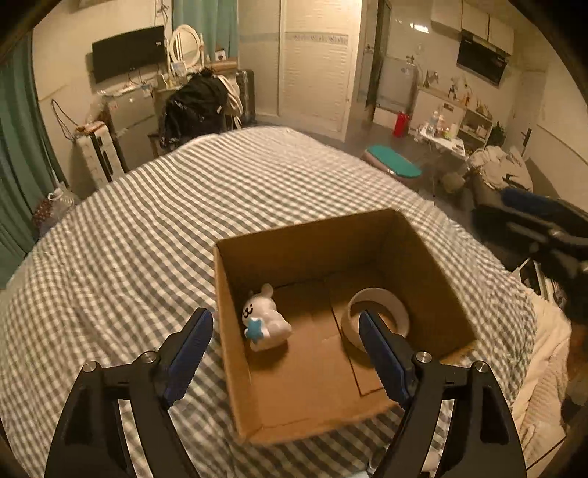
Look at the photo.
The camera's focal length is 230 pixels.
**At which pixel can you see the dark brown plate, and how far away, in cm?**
Dark brown plate not found.

**What's the range from the camera to the checked bed at x=147, y=228 in cm?**
35.4 cm.

**Work out how far the spot at pixel x=96, y=212 is from the spot at pixel x=204, y=380. Report lengths in cm.**
40.7 cm.

**Tell me how far into the scene the spot at pixel x=263, y=421 sits, measured from the camera. Report lengths in cm.**
19.5 cm.

**is the camera less than 30 cm away from the white rabbit figurine
Reply YES or NO.**
YES.

